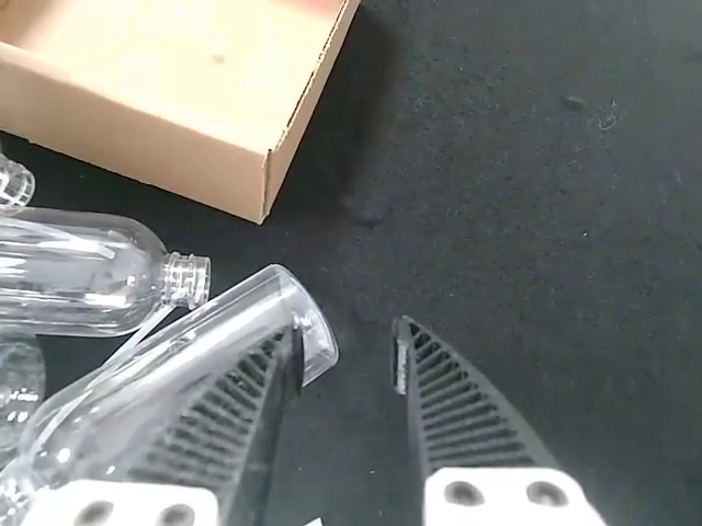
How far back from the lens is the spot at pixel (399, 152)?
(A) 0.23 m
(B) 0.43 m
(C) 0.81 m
(A)
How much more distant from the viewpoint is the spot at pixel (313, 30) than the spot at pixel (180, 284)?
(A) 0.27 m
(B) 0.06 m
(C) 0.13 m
(B)
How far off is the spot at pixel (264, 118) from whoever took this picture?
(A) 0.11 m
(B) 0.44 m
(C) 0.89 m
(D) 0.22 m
(D)
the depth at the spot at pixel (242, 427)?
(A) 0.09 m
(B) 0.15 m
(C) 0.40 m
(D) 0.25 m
(A)
